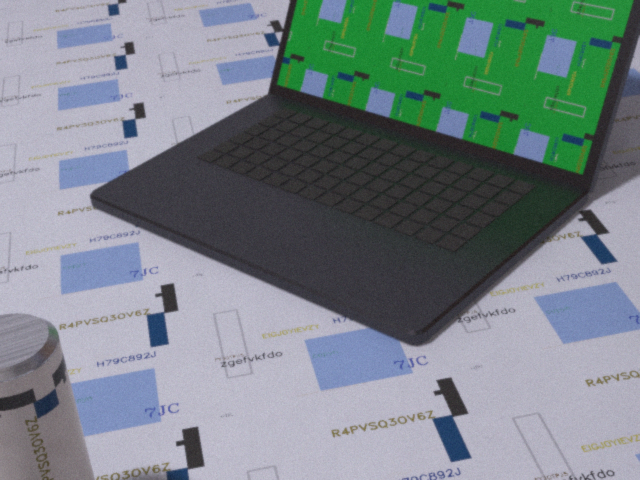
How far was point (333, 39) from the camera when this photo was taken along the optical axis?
101.1 cm

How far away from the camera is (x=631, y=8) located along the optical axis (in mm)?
845

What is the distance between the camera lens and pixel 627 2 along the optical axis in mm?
846

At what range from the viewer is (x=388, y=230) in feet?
2.745

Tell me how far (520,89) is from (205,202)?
266mm

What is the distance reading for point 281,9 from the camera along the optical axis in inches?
49.99

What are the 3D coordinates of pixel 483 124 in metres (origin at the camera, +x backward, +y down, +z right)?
(-0.919, -0.094, 0.133)

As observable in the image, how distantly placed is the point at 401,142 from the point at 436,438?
1.155 feet

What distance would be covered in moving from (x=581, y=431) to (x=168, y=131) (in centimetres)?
51.8

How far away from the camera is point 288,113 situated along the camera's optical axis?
101.4cm

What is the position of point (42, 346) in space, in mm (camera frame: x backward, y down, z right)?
(-543, 51, -134)

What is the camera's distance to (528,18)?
2.937 feet

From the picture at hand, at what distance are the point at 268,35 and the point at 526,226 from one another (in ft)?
1.579

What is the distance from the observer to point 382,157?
931 mm

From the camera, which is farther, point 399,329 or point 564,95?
point 564,95

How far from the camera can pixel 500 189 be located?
2.862 feet

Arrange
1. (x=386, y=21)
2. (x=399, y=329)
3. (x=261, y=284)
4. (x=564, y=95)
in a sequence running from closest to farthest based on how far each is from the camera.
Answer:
(x=399, y=329) → (x=261, y=284) → (x=564, y=95) → (x=386, y=21)

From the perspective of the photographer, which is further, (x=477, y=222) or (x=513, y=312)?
(x=477, y=222)

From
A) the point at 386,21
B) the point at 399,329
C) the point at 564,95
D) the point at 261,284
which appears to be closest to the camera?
the point at 399,329

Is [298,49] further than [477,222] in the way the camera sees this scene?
Yes

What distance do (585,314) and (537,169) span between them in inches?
6.85

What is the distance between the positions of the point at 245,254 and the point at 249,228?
1.41 inches

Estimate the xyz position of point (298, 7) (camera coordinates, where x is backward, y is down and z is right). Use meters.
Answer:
(-1.035, -0.213, -0.020)
